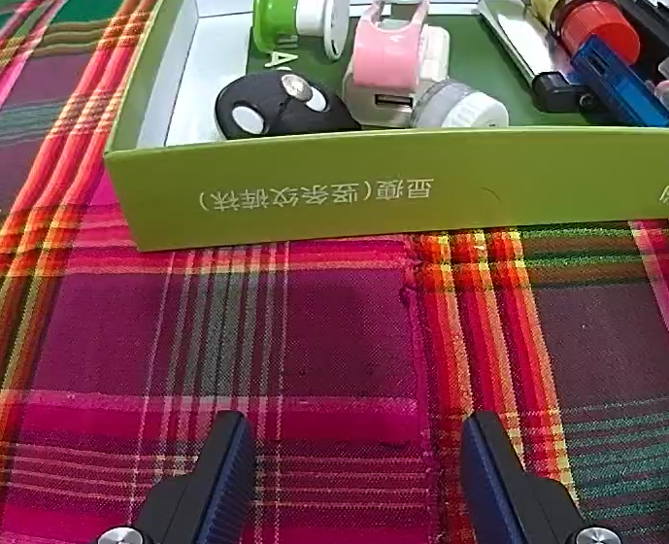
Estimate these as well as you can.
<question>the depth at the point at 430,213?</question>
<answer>0.155 meters from the camera.</answer>
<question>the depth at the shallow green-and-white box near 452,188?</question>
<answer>0.148 meters from the camera.</answer>
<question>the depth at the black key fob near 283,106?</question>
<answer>0.165 meters from the camera.</answer>
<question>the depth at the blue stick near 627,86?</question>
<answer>0.174 meters from the camera.</answer>
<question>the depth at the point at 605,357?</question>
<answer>0.136 meters from the camera.</answer>
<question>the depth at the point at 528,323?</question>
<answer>0.143 meters from the camera.</answer>
